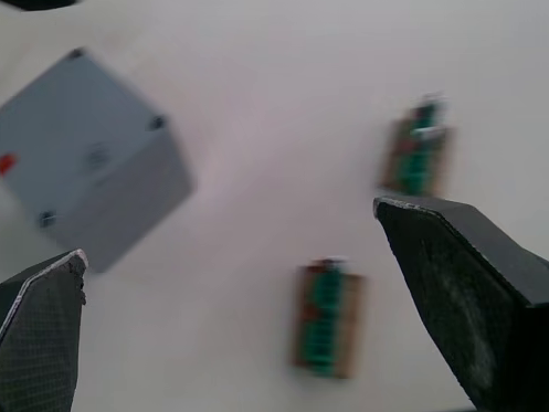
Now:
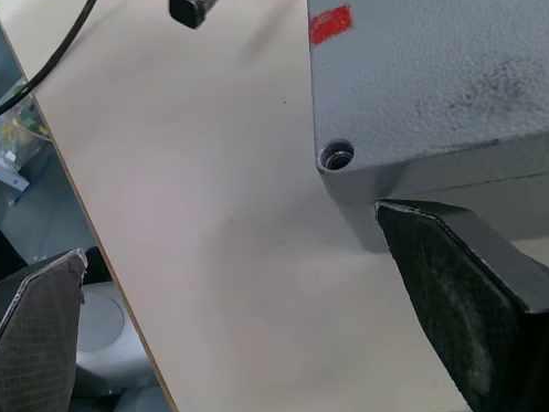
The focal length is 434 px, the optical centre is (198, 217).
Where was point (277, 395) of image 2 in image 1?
out of view
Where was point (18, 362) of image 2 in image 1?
on the gripper
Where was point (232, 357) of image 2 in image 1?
out of view
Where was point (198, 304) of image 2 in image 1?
out of view
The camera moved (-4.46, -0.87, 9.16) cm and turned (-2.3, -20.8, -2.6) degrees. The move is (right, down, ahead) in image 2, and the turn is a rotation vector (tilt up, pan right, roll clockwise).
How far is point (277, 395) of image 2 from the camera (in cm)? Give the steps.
In image 1: out of view, so can't triangulate
Depth by eye ≈ 13.4 cm
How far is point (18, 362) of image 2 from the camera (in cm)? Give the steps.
In image 1: it moves with the camera, so can't triangulate
Depth by eye ≈ 6.8 cm
